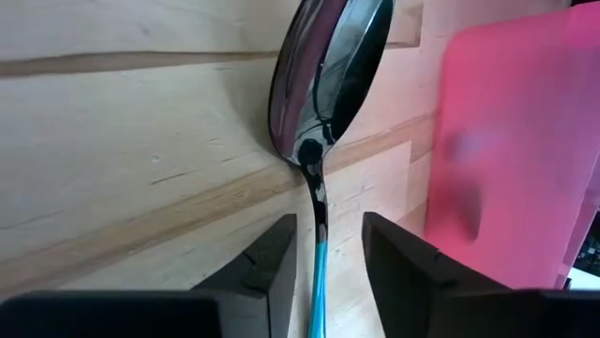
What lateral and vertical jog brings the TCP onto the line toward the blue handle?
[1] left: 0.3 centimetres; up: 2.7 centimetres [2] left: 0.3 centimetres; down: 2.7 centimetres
[2]
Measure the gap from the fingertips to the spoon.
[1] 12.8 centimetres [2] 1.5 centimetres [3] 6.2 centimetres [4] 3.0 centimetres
[3]
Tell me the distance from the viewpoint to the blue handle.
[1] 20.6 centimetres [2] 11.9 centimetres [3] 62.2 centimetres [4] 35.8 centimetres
[2]
